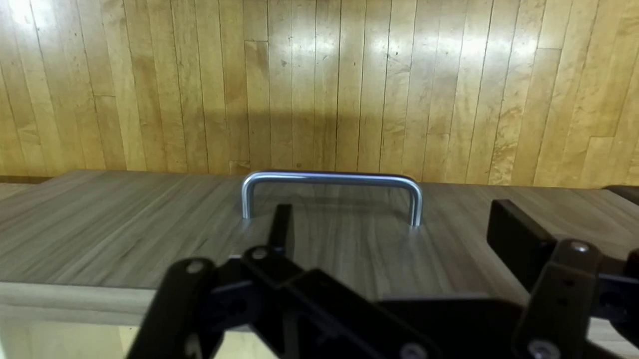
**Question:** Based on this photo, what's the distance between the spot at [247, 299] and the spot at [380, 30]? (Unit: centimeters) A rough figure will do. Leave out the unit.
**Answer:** 89

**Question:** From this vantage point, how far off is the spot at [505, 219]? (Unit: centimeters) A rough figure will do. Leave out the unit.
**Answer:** 15

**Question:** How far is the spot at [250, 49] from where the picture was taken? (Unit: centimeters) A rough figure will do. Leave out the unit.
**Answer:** 92

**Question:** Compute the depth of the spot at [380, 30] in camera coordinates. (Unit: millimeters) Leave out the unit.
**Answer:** 891

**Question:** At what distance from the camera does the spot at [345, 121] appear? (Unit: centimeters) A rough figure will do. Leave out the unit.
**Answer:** 97

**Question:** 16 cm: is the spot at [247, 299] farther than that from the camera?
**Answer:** no

